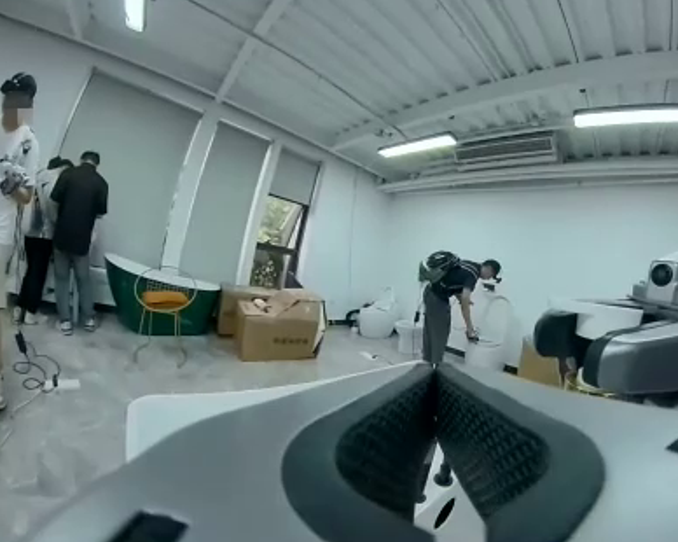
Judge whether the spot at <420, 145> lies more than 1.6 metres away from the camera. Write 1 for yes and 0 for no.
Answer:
1
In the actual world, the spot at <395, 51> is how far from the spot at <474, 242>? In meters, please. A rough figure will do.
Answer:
2.8
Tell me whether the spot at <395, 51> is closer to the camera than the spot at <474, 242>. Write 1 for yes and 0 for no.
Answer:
1
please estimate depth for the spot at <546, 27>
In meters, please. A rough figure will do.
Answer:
1.0
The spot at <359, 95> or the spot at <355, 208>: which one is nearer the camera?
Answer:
spot at <359, 95>
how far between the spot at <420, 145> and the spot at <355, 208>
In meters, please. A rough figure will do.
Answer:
2.1
